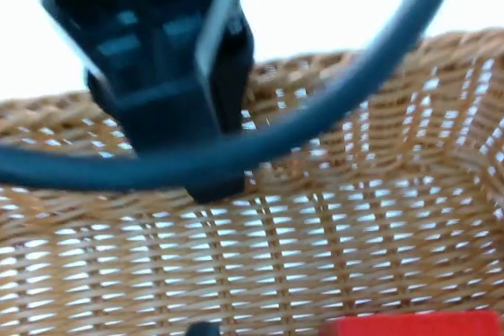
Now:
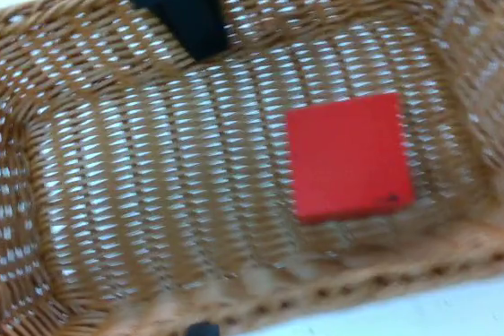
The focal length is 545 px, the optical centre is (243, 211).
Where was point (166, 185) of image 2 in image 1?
[137, 329]
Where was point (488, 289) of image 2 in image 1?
out of view
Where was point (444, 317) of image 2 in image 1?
out of view
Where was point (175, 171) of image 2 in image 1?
[151, 312]
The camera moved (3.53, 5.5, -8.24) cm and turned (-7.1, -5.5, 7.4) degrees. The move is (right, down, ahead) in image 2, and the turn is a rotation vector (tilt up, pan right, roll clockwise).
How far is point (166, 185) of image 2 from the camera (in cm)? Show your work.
Same point in image 1: (137, 329)
Lens distortion: small
Without the rotation = (137, 329) rotated by (7.1, 5.5, -7.4) degrees = (203, 268)
Parallax in y = 268 - 185 = 83 px
Pixels from centre = 268 - 211 = 57 px
Depth = (focal length · move down - pixels from centre · move ahead) / parallax = (545 · 5.5 - 57 · (-8.24)) / 83 = (2997.5 - (-469.68)) / 83 = 3467.18 / 83 = 41.8 cm
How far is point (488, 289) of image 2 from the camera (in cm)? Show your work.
Same point in image 1: out of view, so can't triangulate
Depth ≈ 41.3 cm
